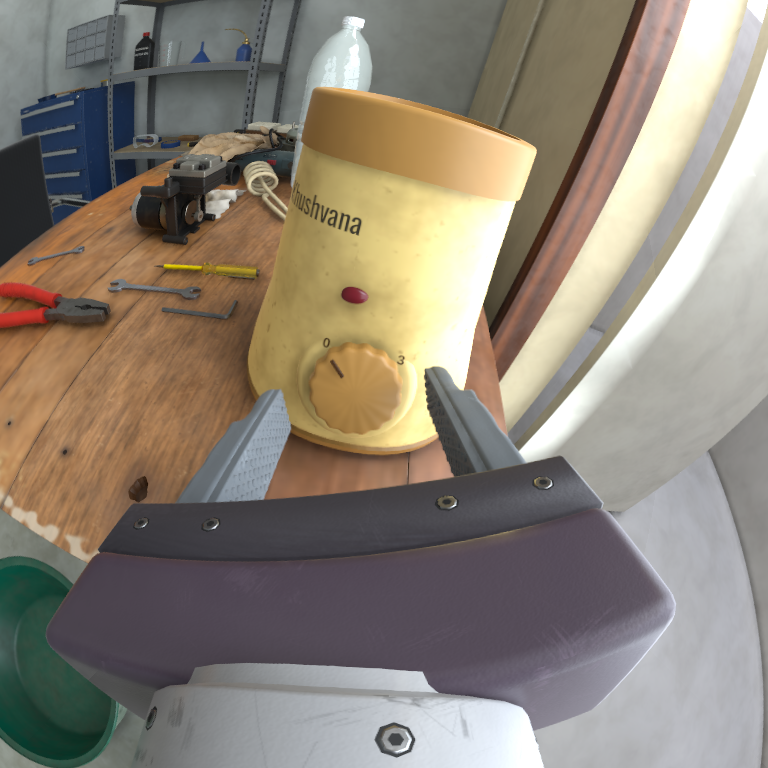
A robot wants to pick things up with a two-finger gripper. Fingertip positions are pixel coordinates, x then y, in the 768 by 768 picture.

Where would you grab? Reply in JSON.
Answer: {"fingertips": [[231, 289], [243, 263]]}

